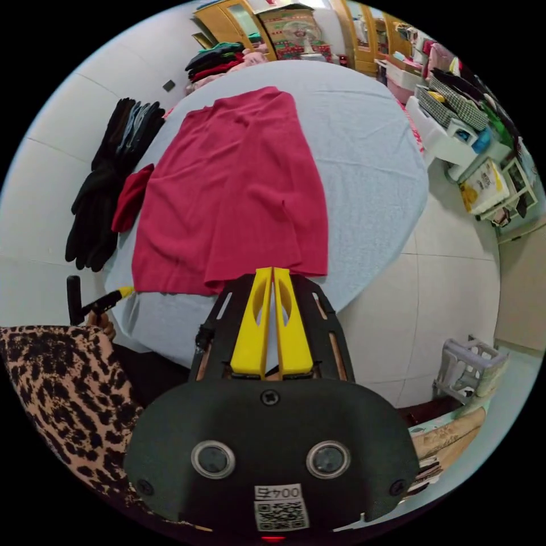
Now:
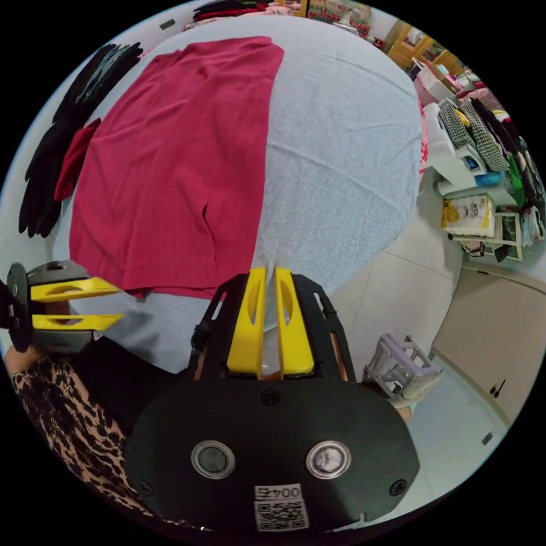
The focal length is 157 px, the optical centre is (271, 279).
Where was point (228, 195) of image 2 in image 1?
[297, 194]
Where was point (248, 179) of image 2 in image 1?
[308, 181]
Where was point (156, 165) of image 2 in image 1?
[231, 183]
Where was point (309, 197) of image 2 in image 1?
[354, 186]
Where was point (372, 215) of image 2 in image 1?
[402, 188]
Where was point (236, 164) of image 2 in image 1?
[296, 173]
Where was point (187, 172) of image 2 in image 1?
[259, 185]
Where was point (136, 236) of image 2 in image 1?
[219, 236]
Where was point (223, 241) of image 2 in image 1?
[301, 224]
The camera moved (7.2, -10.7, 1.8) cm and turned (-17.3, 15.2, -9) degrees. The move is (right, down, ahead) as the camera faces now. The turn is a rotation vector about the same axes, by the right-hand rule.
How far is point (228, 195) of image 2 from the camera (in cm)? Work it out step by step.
Match in image 1: (297, 194)
Lens distortion: too large to triangulate
Estimated depth ≈ 19.2 cm
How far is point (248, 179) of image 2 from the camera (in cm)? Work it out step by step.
Match in image 1: (308, 181)
Lens distortion: too large to triangulate
Estimated depth ≈ 18.6 cm
